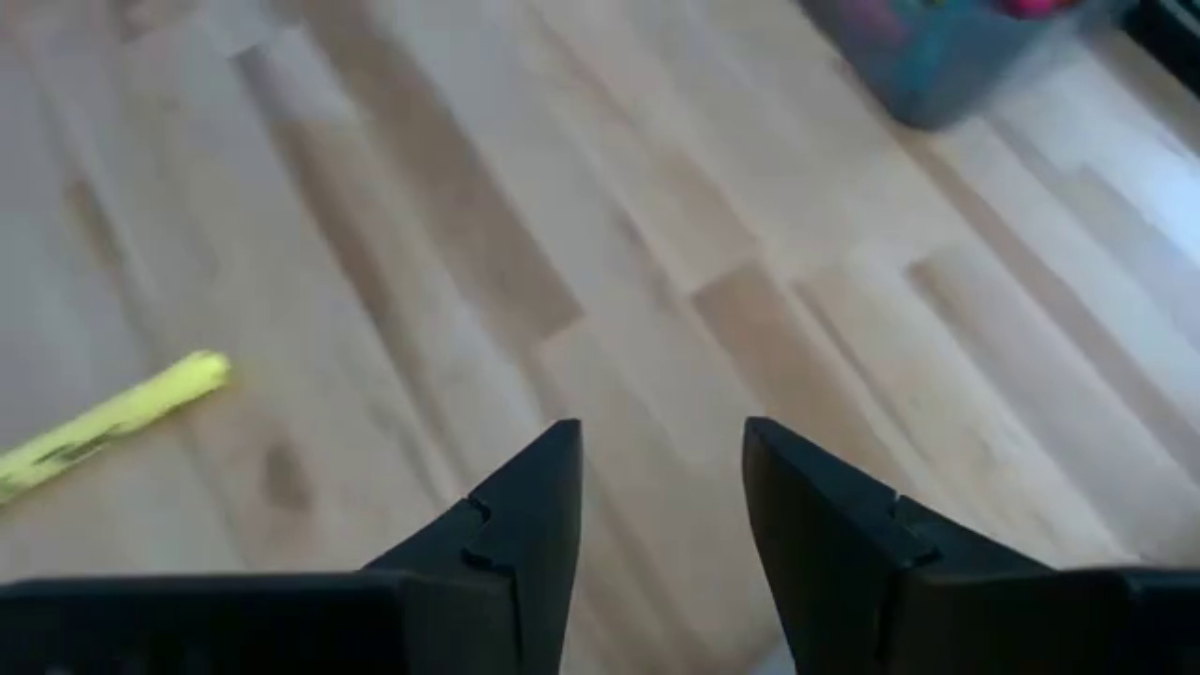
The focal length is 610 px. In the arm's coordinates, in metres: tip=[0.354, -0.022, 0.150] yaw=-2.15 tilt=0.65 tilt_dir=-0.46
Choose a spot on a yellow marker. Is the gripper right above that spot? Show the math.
Yellow marker: pixel (64, 447)
Spot straight below the gripper: (667, 487)
Gap right in the picture ≈ -0.257 m
Gap up in the picture ≈ 0.013 m
Picture right, in the arm's axes = (cos(yaw), sin(yaw)) = (cos(-2.15), sin(-2.15)) = (-0.547, -0.837)
Picture up, in the arm's axes = (-sin(yaw), cos(yaw)) = (0.837, -0.547)
Move = gap right · picture right + gap up · picture up = -0.257 · (-0.547, -0.837) + 0.013 · (0.837, -0.547) = (0.151, 0.208) m
Target = tip + move = (0.354, -0.022) + (0.151, 0.208) = (0.505, 0.186) m
Length of the move = √(0.151² + 0.208²) = 0.257 m
Lined up (within 0.02 m)? 0.257 ≥ 0.02, so no
